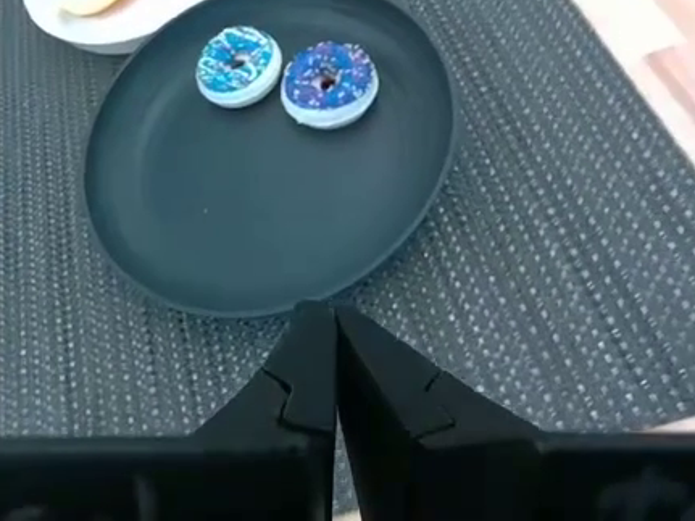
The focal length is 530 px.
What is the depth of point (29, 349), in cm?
28.1
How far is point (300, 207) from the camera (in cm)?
26.0
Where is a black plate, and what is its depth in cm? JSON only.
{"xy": [253, 208], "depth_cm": 26.8}
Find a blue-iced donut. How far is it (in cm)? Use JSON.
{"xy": [239, 62], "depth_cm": 29.6}
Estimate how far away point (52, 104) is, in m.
0.350
